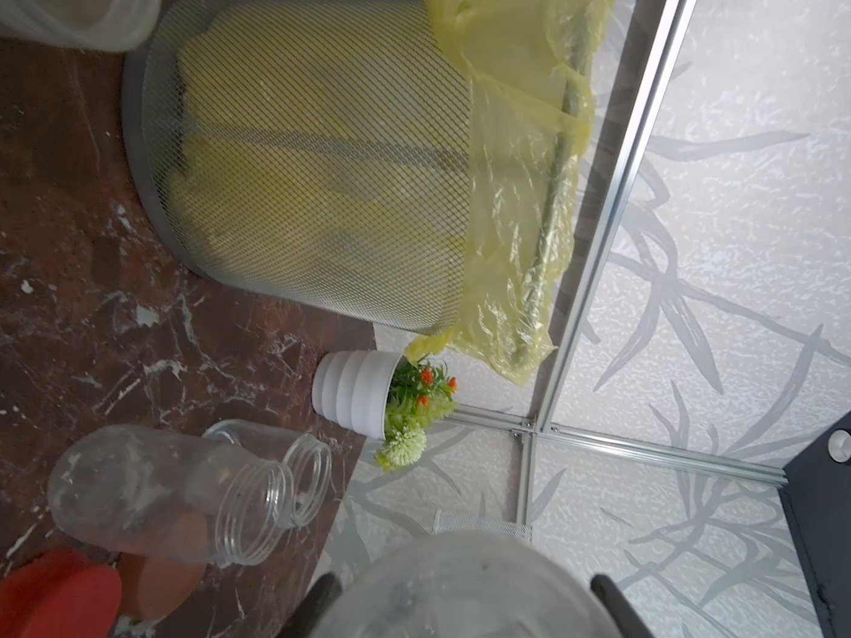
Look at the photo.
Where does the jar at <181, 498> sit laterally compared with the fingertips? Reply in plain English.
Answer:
Estimate: 18 cm to the left.
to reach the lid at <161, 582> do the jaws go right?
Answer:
No
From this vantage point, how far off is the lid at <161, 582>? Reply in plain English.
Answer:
The depth is 34 cm.
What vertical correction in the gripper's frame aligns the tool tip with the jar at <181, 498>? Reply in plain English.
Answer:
In the gripper frame, the vertical correction needed to align with the jar at <181, 498> is 9 cm down.
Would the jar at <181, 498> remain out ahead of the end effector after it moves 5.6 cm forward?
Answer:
Yes
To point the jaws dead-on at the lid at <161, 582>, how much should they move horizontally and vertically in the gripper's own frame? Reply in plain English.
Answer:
It's 26 cm to the left and 22 cm down.
